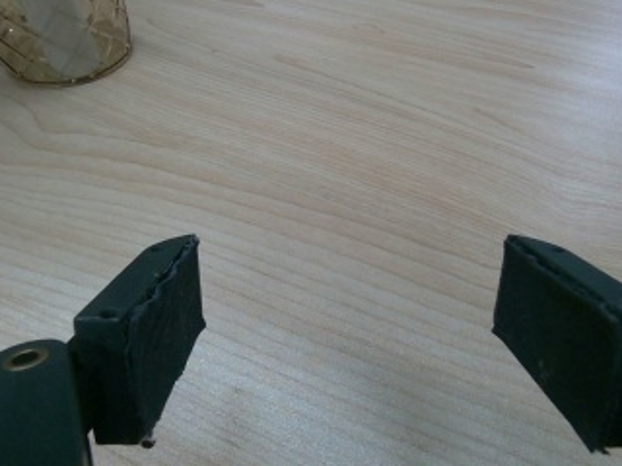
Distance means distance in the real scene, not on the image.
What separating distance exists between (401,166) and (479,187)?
0.04 meters

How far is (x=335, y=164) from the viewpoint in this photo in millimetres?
193

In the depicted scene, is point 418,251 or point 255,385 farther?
point 418,251

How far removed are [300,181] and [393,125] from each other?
0.06 meters

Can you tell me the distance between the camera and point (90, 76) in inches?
8.80

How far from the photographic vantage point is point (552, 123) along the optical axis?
8.53 inches

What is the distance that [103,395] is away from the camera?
0.215 ft

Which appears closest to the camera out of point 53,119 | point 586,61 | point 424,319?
point 424,319

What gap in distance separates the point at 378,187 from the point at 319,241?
0.130ft

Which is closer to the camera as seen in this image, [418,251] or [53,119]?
[418,251]

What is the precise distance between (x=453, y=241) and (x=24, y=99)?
22.0 centimetres

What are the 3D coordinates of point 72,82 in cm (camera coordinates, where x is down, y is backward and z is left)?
(-7.9, -22.1, 12.5)

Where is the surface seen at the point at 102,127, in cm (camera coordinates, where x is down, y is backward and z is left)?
(-5.1, -20.3, 10.1)

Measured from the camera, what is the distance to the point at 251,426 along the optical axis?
12.5cm

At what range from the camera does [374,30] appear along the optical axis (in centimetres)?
26.8

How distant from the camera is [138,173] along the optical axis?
186 mm

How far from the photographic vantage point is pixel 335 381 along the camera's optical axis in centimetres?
13.4

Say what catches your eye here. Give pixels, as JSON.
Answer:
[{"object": "amber glass", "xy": [45, 37]}]
